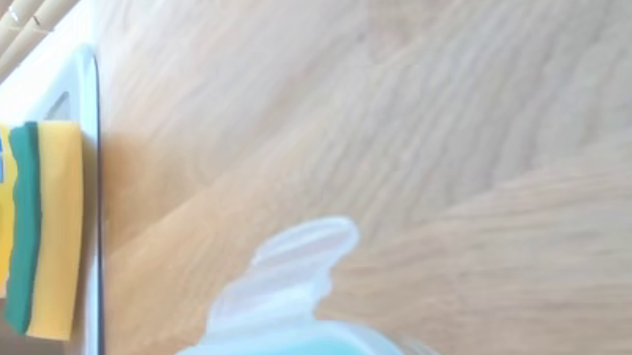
**Sharing only one half of the picture, left or right, which half would mostly show the sponge?**
Left.

**Which way, right or left, should you tell someone standing behind the camera and facing the same way to turn so the sponge is straight ahead?**
Left.

